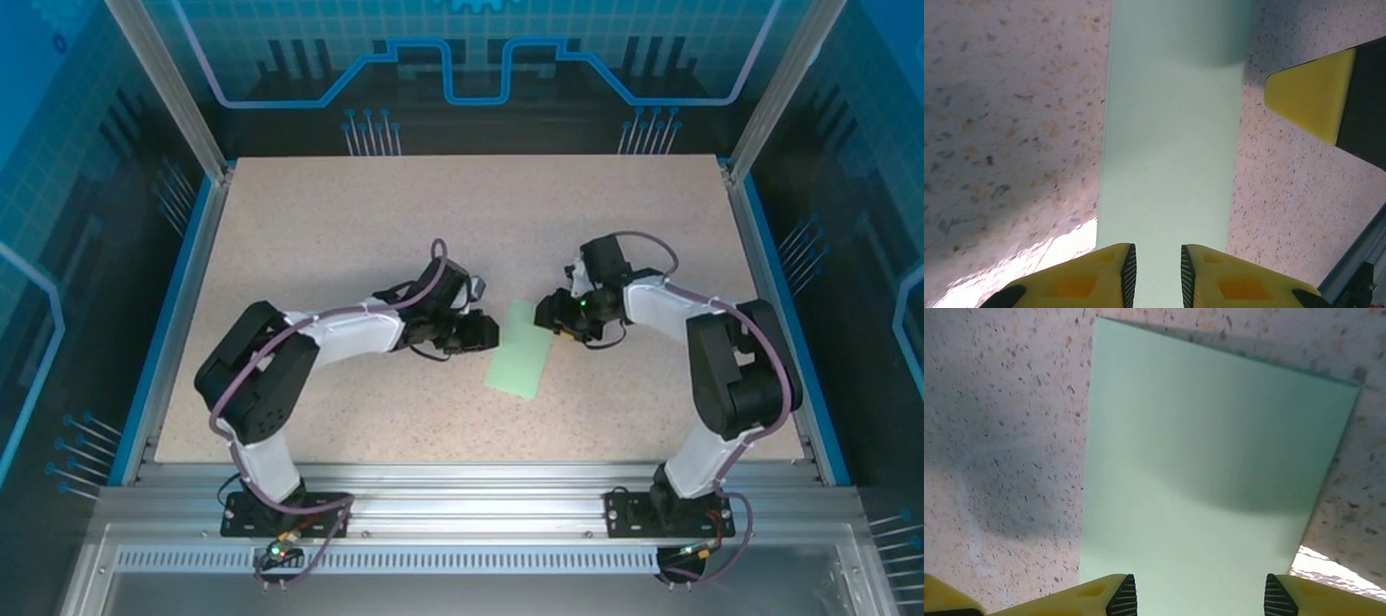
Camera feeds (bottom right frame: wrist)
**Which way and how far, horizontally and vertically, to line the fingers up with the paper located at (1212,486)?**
0.4 centimetres to the right and 1.3 centimetres up.

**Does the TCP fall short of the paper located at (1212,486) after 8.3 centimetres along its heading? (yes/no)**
No.

